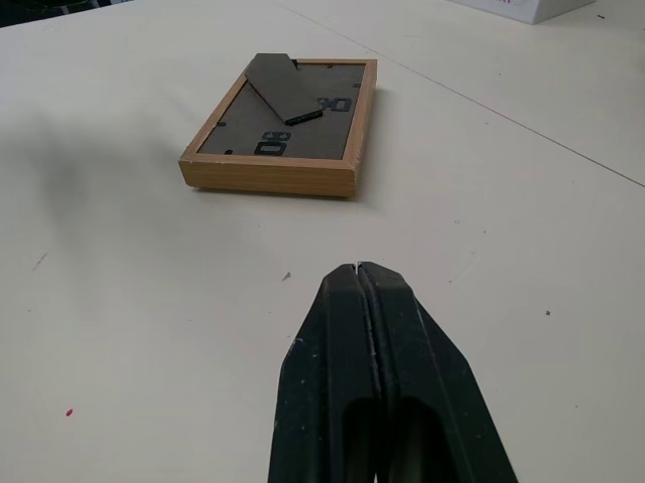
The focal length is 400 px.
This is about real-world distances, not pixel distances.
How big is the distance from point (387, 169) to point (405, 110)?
8.5cm

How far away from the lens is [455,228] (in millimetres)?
237

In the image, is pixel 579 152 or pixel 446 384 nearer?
pixel 446 384

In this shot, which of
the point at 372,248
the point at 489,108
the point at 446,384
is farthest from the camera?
the point at 489,108

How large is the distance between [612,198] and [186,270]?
267 mm

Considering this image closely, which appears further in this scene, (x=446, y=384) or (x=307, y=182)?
(x=307, y=182)

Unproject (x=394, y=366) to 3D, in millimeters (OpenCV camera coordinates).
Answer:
(12, 20, 62)

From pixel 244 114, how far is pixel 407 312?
26.7 centimetres

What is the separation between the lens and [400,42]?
0.43 meters

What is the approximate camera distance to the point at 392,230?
0.24 metres

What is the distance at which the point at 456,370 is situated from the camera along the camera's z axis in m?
0.06

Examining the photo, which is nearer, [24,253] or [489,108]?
[24,253]

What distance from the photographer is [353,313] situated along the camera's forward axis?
0.233 ft

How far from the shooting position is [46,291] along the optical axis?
220 millimetres

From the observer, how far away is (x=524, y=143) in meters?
0.29

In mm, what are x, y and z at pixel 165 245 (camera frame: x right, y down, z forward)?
(-94, 3, 241)

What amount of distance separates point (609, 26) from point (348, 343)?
56.5 centimetres

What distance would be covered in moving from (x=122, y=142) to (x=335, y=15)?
336mm

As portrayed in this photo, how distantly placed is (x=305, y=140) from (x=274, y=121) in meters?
0.04

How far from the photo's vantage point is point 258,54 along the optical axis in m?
0.37

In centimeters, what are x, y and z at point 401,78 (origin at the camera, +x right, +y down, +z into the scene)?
(7.8, -15.4, 37.3)

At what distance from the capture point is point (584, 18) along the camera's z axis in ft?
1.53

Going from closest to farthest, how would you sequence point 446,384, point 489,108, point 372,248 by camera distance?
point 446,384, point 372,248, point 489,108
